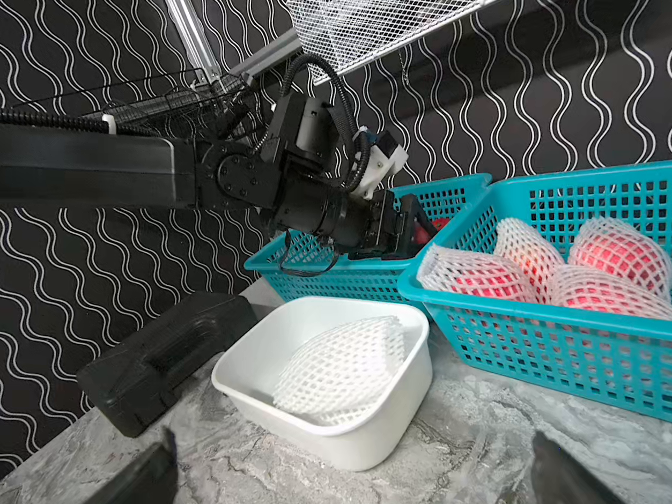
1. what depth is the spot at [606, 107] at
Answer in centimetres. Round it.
43
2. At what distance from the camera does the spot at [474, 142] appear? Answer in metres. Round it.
0.55
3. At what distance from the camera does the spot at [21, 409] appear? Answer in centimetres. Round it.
60
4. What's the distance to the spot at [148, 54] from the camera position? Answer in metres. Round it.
0.75
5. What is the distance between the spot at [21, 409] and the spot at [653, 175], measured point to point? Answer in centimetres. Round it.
91
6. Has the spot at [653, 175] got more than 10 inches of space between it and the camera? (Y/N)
Y.
